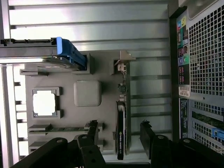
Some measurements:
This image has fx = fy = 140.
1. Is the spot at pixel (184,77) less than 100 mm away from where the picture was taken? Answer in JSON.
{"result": false}
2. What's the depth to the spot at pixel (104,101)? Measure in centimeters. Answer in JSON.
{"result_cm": 28.9}
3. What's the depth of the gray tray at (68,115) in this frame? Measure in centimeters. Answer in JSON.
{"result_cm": 28.7}
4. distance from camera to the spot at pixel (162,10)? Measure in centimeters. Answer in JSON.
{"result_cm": 28.5}
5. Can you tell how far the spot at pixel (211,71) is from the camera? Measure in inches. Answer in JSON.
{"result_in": 7.4}
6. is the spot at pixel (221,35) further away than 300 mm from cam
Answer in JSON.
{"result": false}
